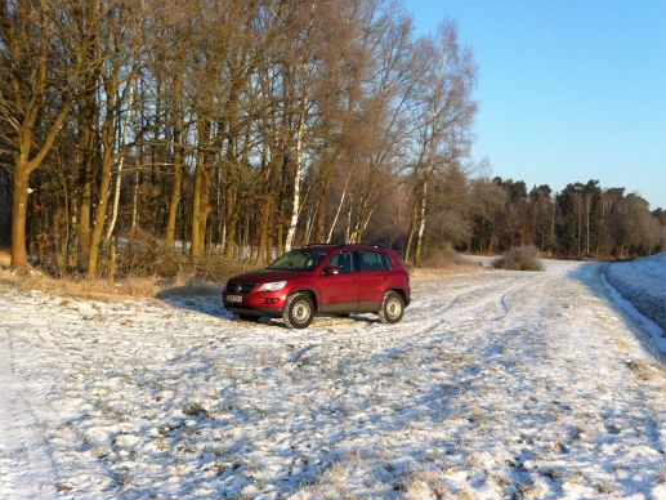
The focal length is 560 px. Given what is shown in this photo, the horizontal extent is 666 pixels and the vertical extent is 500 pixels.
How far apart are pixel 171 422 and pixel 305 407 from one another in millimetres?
1565

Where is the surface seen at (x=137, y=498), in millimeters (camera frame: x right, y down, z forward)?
(-1554, 1972, 4526)

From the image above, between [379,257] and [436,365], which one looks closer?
[436,365]

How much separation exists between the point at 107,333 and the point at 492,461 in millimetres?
8063

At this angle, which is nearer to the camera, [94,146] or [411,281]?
[94,146]

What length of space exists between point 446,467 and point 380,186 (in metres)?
24.8

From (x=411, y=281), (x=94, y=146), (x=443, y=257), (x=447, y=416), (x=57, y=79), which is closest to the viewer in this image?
(x=447, y=416)

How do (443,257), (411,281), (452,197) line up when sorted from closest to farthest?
(411,281) → (452,197) → (443,257)

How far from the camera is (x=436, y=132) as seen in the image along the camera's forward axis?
1255 inches

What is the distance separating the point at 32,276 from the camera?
53.4ft

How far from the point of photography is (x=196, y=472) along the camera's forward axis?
5056 mm

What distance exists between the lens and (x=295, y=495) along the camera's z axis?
4.59m

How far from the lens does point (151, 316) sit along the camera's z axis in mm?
12842

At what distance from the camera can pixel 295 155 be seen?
20.9 metres

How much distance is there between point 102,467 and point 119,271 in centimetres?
1459

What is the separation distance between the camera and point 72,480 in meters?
4.79

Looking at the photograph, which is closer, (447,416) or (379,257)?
(447,416)

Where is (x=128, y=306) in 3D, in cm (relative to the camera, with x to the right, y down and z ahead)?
(-492, 135, 1370)

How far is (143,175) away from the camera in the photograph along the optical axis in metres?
28.6

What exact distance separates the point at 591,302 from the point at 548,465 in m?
17.5

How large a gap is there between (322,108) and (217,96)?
5.00 m

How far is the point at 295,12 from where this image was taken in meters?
19.4

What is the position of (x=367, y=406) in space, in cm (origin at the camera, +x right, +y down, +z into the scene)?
(44, 195, 697)
